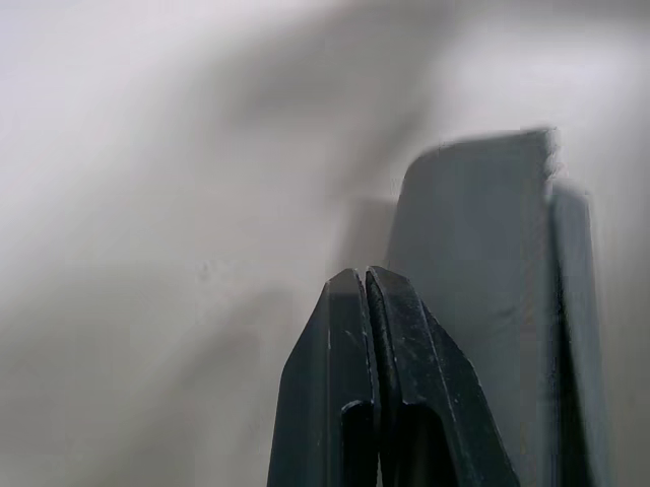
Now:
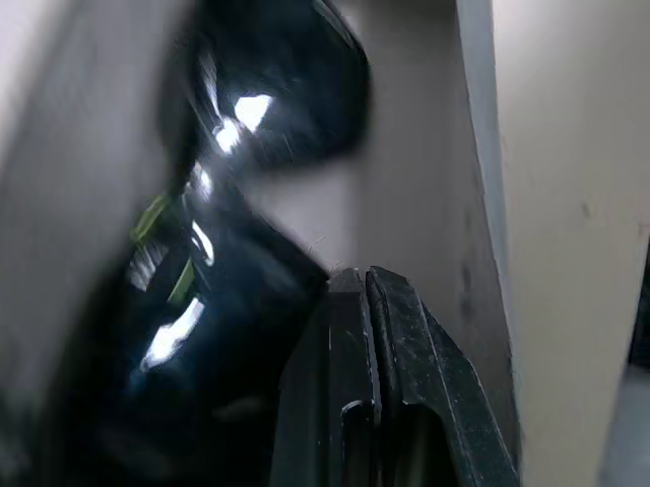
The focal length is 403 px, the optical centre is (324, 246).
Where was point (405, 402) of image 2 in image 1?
on the gripper
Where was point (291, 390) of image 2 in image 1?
on the gripper
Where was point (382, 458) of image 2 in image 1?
on the gripper
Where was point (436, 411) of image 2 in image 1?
on the gripper
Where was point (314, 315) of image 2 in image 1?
on the gripper
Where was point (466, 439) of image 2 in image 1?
on the gripper
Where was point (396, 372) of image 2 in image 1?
on the gripper
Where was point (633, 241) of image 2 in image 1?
out of view
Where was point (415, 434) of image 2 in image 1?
on the gripper
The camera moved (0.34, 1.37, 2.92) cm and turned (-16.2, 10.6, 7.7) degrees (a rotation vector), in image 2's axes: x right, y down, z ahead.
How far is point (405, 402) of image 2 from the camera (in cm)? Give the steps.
Match in image 1: it moves with the camera, so can't triangulate
Depth ~ 5.7 cm
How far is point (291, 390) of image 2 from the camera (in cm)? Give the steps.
Match in image 1: it moves with the camera, so can't triangulate
Depth ~ 6.2 cm
